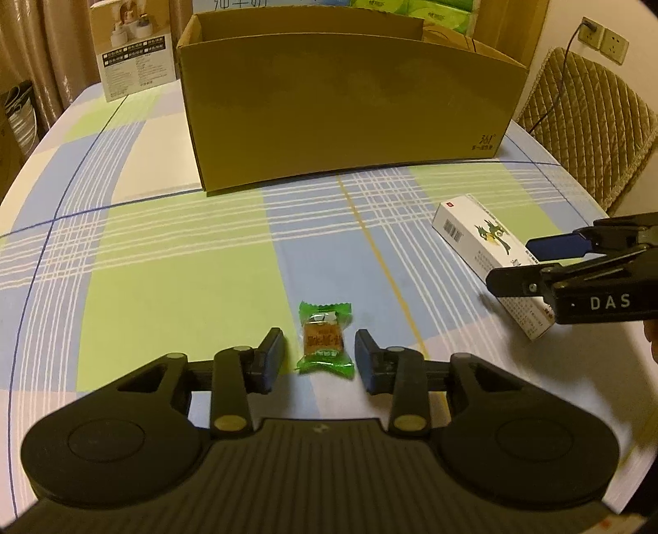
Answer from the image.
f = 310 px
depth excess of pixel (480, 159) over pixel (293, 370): 16.1cm
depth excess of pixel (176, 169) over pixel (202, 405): 12.6cm
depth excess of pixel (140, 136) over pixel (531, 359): 13.5cm
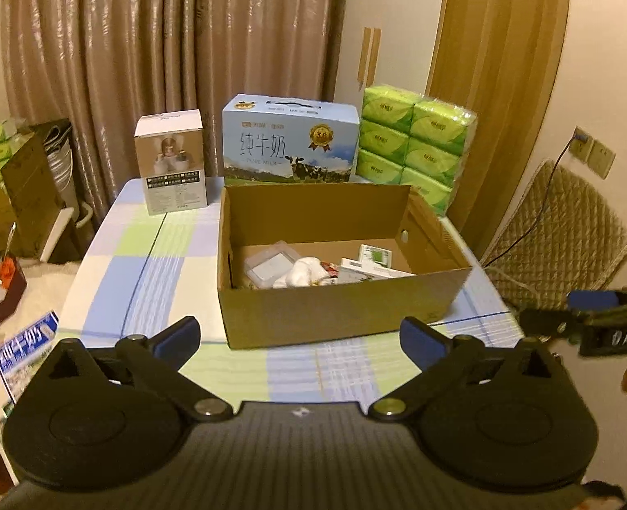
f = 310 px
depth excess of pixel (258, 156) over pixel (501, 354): 51.8cm
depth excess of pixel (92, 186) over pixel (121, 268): 86.0cm
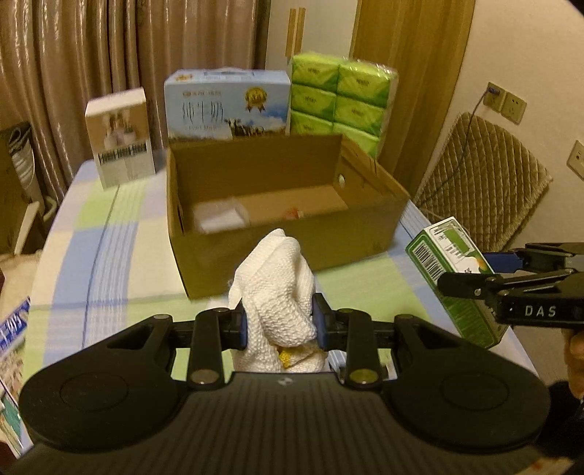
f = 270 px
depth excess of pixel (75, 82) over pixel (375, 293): 53.9cm
